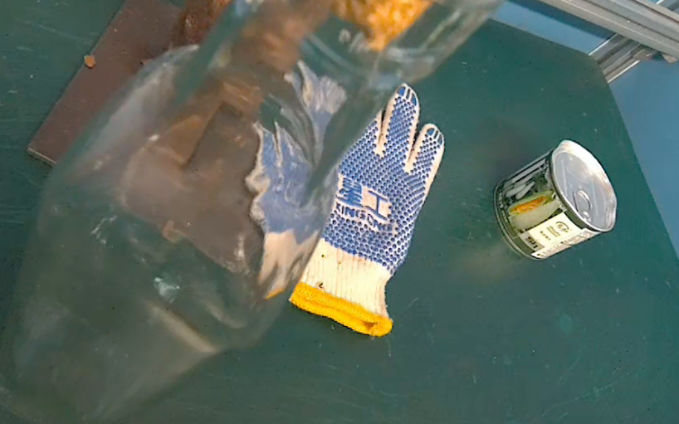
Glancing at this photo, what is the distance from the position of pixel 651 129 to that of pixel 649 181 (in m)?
0.058

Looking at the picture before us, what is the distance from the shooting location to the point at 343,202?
36.3 centimetres

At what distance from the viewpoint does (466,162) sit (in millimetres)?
470

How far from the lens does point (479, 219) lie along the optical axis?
1.483 feet

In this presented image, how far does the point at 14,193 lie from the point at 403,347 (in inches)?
9.42

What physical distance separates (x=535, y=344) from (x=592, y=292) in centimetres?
10.3

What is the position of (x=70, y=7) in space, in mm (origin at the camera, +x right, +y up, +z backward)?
(-159, 113, -321)

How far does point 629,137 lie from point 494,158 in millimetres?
260

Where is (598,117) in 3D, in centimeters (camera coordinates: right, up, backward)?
(28.8, 9.9, -63.4)

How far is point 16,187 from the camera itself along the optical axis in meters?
0.269

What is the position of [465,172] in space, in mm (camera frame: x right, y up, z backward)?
(103, 30, -465)

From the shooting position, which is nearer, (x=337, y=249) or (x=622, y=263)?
(x=337, y=249)

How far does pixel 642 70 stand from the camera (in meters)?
0.683

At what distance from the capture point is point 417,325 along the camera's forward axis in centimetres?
37.7

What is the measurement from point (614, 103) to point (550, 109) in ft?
0.457

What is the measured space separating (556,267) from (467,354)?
0.469 ft

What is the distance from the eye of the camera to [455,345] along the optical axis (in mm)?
388

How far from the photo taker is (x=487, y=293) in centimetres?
42.5

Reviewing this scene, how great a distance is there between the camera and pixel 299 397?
12.27 inches
